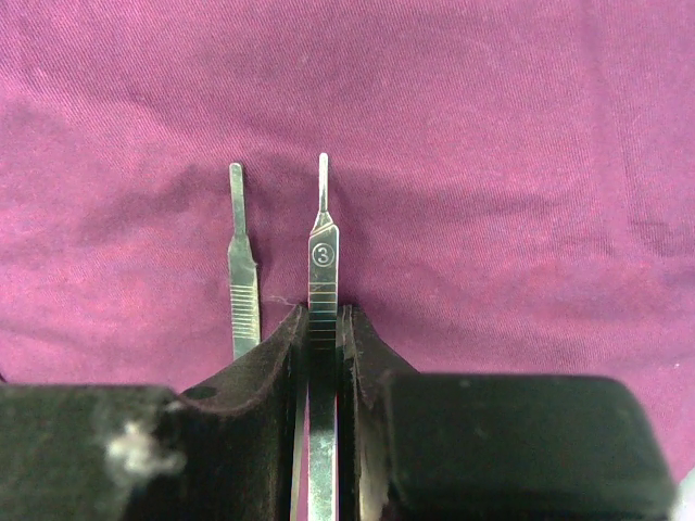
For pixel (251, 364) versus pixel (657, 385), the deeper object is pixel (657, 385).
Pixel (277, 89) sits 12.0 centimetres from the camera.
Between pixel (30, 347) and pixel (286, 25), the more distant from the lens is pixel (30, 347).
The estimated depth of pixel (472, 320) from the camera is 15.5 centimetres.
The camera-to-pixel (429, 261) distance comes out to 14.5 centimetres.
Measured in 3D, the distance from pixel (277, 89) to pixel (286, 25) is 1.6 centimetres.
